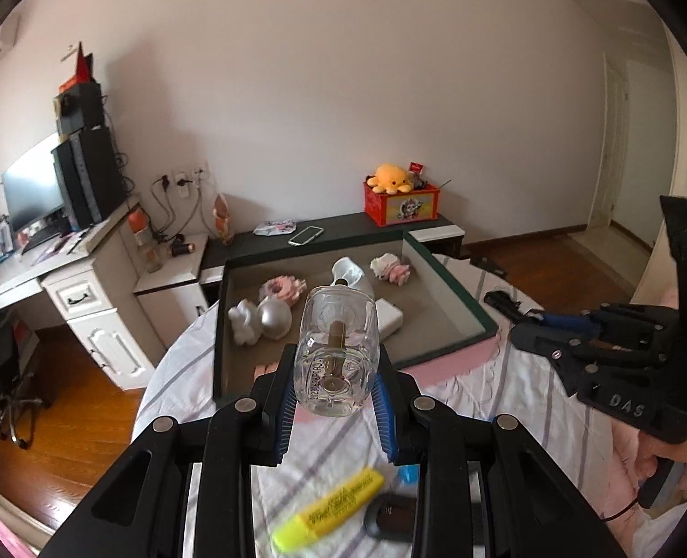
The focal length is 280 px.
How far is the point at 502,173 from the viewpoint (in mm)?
1543

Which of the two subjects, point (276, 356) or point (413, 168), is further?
point (413, 168)

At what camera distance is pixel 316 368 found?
97 millimetres

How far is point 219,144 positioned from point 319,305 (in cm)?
121.2

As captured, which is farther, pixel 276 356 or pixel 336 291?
pixel 276 356

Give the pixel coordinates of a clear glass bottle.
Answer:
(335, 352)

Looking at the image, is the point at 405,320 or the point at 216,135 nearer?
the point at 405,320

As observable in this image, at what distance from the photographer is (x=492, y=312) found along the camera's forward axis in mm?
343

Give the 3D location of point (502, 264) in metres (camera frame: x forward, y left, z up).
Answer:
(1.728, -1.116, 0.103)

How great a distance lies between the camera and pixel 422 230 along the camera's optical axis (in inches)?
48.41

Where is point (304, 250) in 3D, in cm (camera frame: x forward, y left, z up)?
(40.1, 5.7, 4.1)

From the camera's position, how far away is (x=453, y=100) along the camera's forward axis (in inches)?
47.39

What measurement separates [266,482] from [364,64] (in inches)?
56.37

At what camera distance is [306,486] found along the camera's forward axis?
0.606ft

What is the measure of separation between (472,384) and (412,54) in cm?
144.7

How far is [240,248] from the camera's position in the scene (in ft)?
3.784

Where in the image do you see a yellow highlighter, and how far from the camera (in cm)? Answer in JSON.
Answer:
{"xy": [329, 509], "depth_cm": 15.9}

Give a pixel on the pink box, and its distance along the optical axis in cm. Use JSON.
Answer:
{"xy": [447, 367], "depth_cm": 25.2}

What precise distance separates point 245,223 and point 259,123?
484 millimetres

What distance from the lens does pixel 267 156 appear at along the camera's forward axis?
44.75 inches

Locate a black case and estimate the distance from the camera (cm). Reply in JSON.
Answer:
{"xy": [390, 516], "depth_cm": 15.4}
